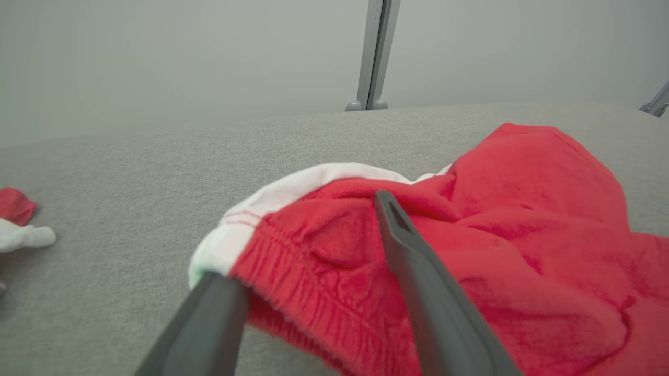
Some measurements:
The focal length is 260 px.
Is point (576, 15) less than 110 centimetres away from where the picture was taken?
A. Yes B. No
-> A
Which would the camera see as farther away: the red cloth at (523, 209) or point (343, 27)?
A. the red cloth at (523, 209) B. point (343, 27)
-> B
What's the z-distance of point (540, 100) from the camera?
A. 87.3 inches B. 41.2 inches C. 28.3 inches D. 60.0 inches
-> C
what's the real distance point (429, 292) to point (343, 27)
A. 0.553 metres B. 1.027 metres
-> A
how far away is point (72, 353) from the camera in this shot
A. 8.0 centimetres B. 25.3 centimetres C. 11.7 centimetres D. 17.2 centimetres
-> C
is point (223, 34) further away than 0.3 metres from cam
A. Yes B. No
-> A
